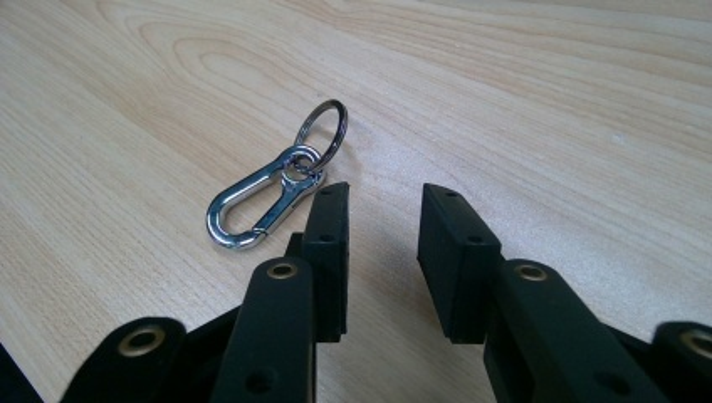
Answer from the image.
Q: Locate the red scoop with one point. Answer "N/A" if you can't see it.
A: N/A
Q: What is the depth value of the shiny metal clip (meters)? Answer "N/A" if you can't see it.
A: The depth is 0.136 m.
